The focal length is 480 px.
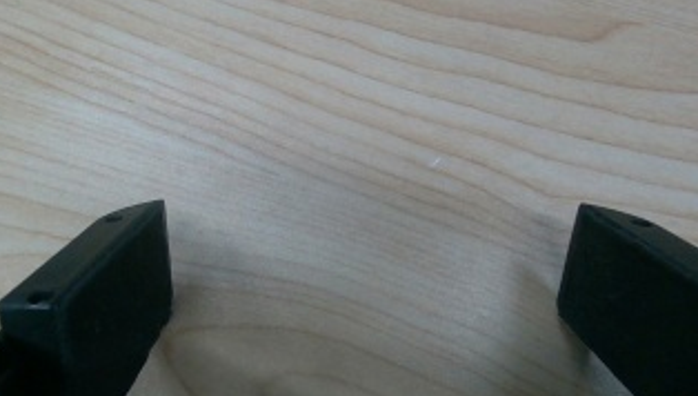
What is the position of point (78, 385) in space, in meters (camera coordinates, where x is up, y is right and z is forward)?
(-0.025, -0.035, 0.060)

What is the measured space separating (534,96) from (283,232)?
0.247 feet

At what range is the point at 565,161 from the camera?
0.398 feet

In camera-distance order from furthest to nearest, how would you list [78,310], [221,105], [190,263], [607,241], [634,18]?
1. [634,18]
2. [221,105]
3. [190,263]
4. [607,241]
5. [78,310]

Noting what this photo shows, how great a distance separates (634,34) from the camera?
0.472ft

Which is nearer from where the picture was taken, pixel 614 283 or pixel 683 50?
pixel 614 283

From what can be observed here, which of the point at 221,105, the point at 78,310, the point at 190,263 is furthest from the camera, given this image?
the point at 221,105

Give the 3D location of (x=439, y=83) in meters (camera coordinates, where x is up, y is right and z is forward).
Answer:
(0.030, 0.024, 0.131)

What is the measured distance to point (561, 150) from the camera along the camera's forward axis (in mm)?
123

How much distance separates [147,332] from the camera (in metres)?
0.082

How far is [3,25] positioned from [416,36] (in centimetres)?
11.9

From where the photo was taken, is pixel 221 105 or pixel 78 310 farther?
pixel 221 105

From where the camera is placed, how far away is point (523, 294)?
0.342 ft

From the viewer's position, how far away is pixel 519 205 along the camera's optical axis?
11.4 cm

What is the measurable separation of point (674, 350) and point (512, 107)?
0.074 meters

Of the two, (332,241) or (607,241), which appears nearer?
(607,241)

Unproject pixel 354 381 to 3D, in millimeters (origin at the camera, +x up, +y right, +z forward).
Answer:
(-36, 1, 94)

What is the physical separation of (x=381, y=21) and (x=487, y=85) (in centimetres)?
3.6

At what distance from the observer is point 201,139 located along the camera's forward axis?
0.119 metres

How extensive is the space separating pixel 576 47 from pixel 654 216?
53 millimetres

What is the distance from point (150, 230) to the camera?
0.264ft

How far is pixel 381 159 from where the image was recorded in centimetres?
11.8

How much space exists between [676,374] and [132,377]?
0.262ft
